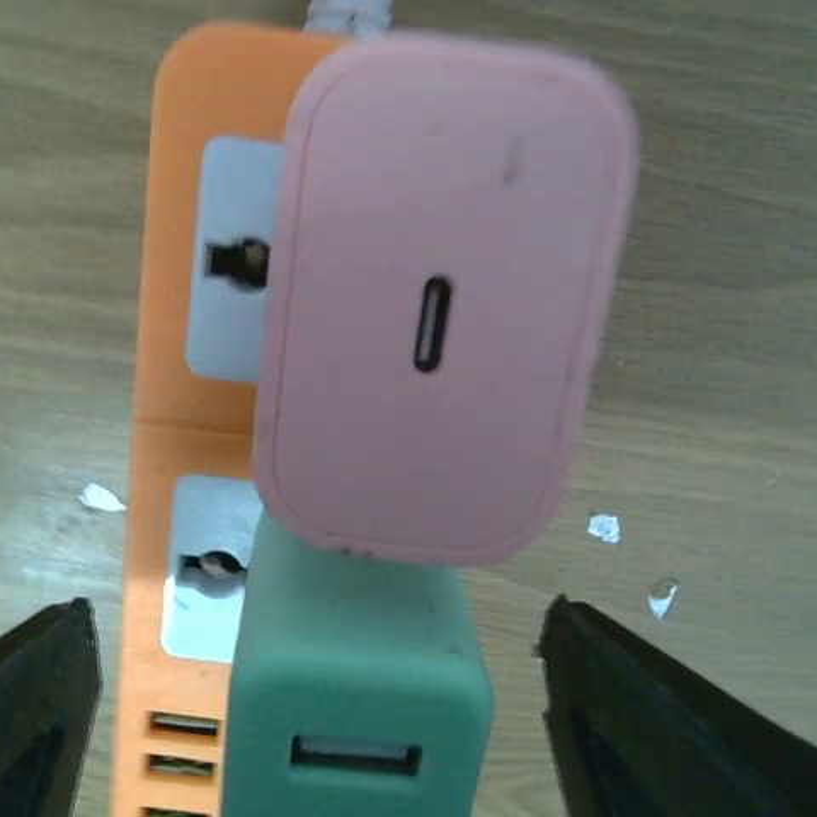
Q: What left/right and up/down correction puts the orange power strip dead ahead of the jaws?
A: 1.1 centimetres left / 7.3 centimetres up
Q: Can you see if the pink charger near 458,182 is left of the fingertips? Reply YES or NO.
A: NO
Q: How far above or below the gripper's pointing line does the pink charger near 458,182 sit in the in-hand camera?
A: 6.5 centimetres up
Q: From the jaws, how far left or right is the green charger near 359,715?
A: 0.4 centimetres right
